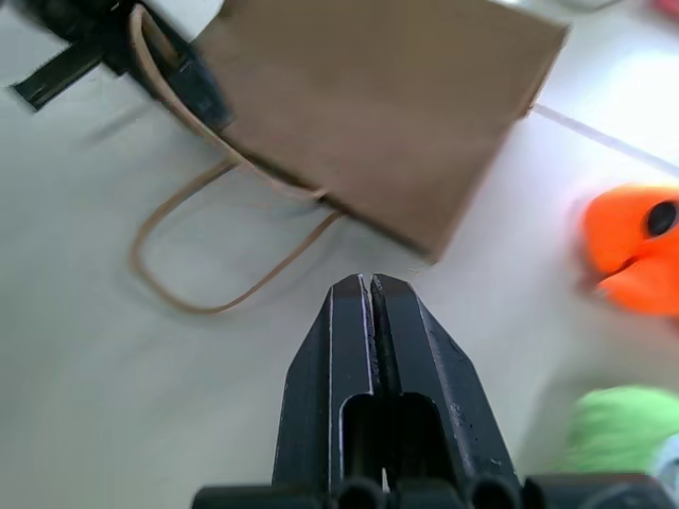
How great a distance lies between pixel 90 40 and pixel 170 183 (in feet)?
0.277

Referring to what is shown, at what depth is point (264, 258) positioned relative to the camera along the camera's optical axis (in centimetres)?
22.9

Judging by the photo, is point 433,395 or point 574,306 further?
point 574,306

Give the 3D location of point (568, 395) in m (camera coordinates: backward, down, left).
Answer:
(-0.204, 0.070, -0.115)

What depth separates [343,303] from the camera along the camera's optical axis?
8.0 cm

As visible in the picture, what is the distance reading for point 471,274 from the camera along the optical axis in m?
0.236

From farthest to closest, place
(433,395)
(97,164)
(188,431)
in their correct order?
(97,164) > (188,431) > (433,395)

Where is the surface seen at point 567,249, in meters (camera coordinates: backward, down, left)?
(-0.249, -0.003, -0.139)

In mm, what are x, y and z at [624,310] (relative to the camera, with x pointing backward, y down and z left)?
(-231, 31, -162)

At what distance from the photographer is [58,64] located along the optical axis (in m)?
0.181

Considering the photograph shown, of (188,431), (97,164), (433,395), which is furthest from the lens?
(97,164)

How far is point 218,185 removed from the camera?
0.251 meters

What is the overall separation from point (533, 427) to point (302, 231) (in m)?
0.153

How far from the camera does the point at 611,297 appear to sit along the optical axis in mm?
211

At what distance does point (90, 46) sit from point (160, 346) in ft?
0.463

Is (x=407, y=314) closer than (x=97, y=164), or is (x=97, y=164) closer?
(x=407, y=314)

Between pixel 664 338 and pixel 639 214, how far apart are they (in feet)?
0.229

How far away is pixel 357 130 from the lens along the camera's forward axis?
24.1 cm

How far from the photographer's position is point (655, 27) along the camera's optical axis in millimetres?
395

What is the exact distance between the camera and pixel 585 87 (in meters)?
0.339

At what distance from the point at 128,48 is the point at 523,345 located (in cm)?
24.0

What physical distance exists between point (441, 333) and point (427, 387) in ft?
0.047

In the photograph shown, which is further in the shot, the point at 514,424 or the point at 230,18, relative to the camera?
the point at 230,18
